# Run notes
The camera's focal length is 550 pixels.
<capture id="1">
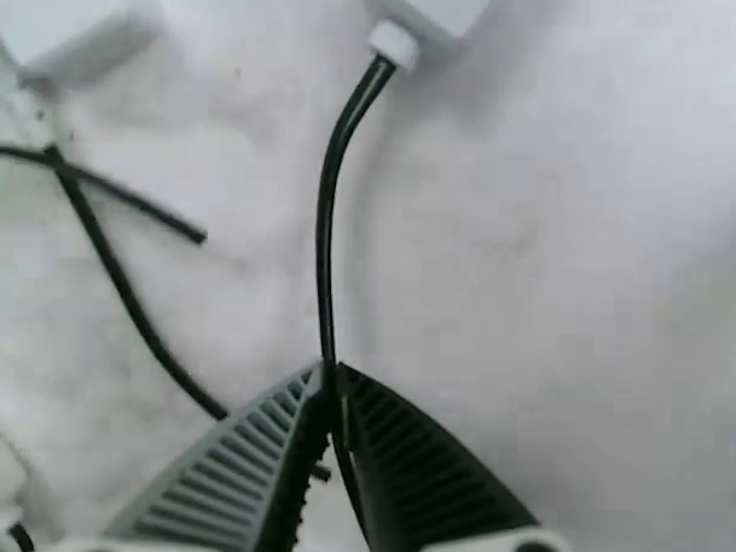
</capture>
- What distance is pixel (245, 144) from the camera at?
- About 12.9 centimetres from the camera.
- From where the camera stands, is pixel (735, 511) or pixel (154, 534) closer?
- It looks like pixel (154, 534) is nearer.
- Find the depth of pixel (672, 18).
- That's 11.9 centimetres.
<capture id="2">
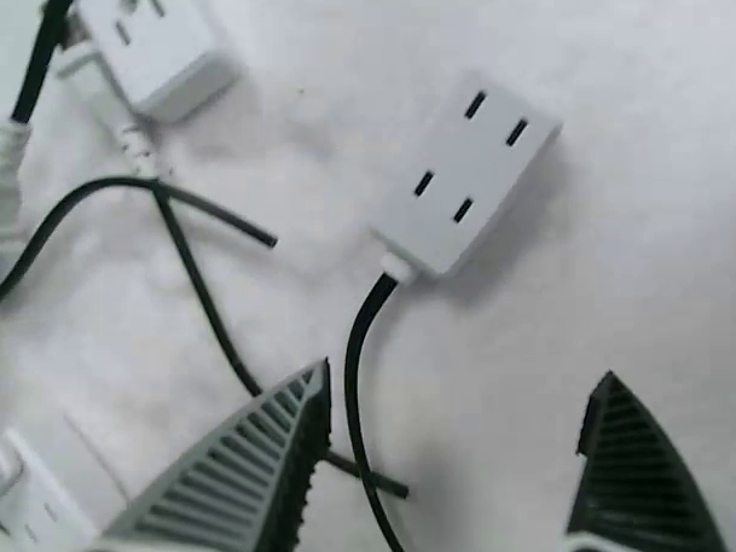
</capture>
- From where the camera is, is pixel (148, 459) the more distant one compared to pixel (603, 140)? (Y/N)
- Y
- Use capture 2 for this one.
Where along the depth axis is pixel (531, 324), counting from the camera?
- Roughly 15.1 centimetres.
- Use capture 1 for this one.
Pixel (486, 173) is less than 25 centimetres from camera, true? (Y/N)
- Y
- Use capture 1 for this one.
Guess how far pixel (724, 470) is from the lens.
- Around 16.8 centimetres.
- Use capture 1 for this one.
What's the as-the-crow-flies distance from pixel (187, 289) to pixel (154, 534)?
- Roughly 7.3 centimetres in a straight line.
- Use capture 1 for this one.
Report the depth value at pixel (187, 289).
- Pixel (187, 289) sits about 14.5 centimetres away.
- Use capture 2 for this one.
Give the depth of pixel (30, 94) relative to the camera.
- Looks like 13.6 centimetres.
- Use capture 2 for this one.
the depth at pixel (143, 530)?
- 8.3 centimetres or so.
